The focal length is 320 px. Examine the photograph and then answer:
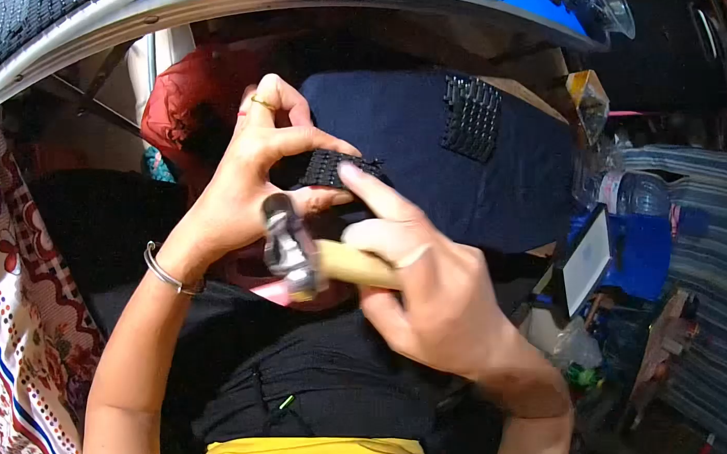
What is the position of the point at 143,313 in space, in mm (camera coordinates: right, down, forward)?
(-167, 64, 195)

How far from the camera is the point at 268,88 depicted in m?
0.190

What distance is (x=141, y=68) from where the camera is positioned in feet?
1.822

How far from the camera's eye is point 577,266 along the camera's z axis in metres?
0.760

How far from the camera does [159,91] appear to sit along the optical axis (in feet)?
1.449

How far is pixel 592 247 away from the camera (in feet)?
2.609

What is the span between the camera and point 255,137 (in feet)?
0.615

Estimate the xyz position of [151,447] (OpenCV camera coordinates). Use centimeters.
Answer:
(-19.5, 20.6, 19.6)

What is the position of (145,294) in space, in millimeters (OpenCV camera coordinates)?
(-164, 49, 198)

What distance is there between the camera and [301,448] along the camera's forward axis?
25.1cm

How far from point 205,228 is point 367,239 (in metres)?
0.110

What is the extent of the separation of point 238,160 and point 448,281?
0.140 metres

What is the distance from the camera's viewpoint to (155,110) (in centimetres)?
44.6

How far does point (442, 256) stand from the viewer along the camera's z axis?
161 mm
